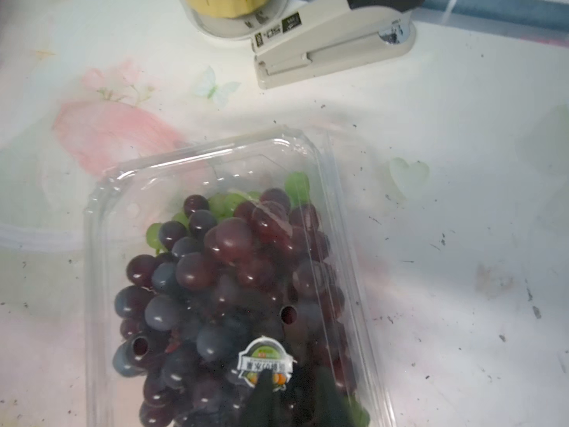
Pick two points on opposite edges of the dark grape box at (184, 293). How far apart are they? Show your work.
Real size: about 22.9 cm
Endpoints: (86, 296), (359, 290)
Size in the image = sqrt((359 - 86)^2 + (296 - 290)^2) = 273 px
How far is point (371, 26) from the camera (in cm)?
22.5
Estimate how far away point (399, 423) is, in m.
0.189
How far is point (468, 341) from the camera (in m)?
0.197
